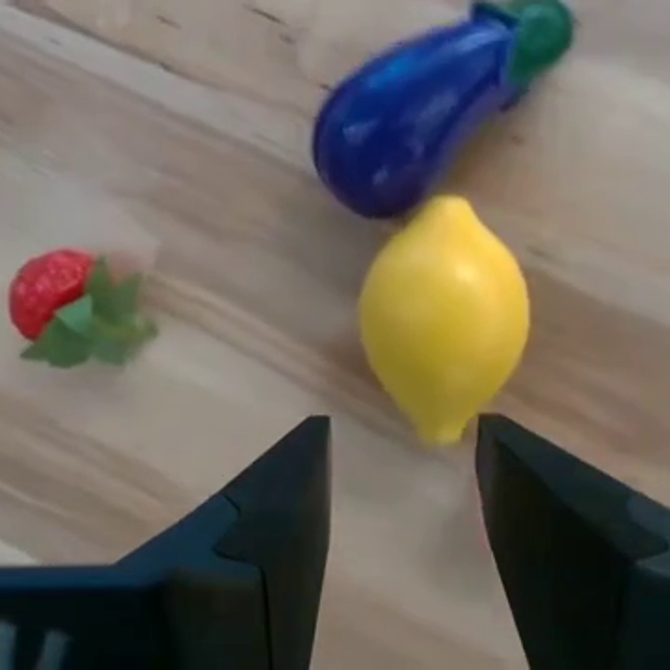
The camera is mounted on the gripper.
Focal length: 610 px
1. If the strawberry at (73,298) were reflected across the gripper in the camera view, which side of the gripper would it end up on, right or left?
[a] left
[b] right
[b]
2. If the image were flipped top to bottom before planning, on which side, left or right, would the yellow lemon appear?
[a] left
[b] right
[b]
3. If a cursor moved straight across the picture from left to right, would it pass the strawberry at (73,298) before the yellow lemon?
[a] no
[b] yes
[b]
